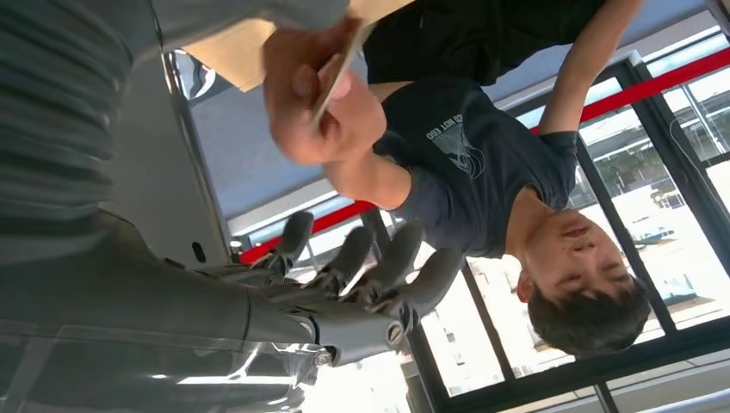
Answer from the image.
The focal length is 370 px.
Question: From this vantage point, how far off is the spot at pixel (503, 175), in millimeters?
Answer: 656 millimeters

